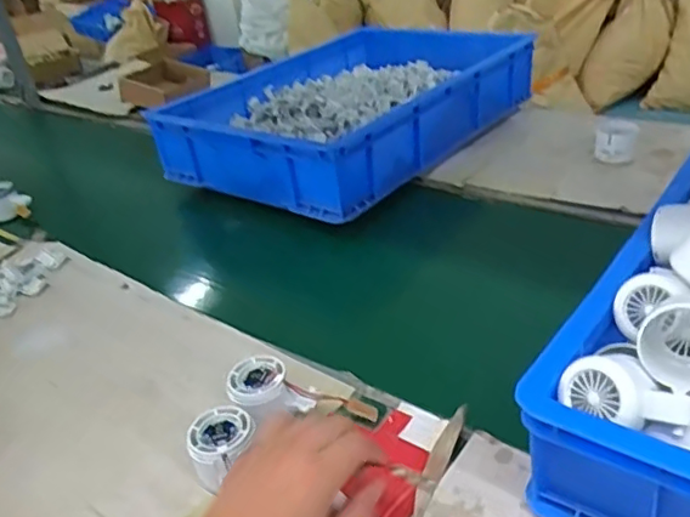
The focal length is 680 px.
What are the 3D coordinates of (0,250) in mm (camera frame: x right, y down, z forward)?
(-517, -12, 1017)

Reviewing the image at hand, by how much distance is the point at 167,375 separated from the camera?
0.737m

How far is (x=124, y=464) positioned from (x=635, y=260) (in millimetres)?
505

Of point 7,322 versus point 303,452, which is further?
point 7,322

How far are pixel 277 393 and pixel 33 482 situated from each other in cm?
24.0

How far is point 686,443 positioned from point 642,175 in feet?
2.015

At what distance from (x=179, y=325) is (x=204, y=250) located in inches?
18.28

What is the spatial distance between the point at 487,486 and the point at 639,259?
9.35 inches

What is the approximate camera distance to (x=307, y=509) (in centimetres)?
44.7

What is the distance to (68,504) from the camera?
600 millimetres

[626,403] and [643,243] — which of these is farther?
[643,243]

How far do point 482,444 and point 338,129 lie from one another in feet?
2.088

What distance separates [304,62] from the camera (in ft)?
4.528

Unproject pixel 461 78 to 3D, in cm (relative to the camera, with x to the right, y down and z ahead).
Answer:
(18.6, -29.0, 108.9)

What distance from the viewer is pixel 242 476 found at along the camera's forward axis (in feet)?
1.527

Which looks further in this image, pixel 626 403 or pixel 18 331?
pixel 18 331

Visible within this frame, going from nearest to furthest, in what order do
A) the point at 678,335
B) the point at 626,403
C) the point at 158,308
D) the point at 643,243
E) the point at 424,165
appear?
the point at 626,403 < the point at 678,335 < the point at 643,243 < the point at 158,308 < the point at 424,165

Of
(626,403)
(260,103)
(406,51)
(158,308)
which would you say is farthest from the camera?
(406,51)

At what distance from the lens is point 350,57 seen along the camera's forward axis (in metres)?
1.427

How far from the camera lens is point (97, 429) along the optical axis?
68.6cm

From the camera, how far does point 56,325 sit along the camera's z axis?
2.834 feet

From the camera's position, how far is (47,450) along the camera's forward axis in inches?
26.22

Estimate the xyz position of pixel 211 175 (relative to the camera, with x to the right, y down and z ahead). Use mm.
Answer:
(-213, -133, 1083)
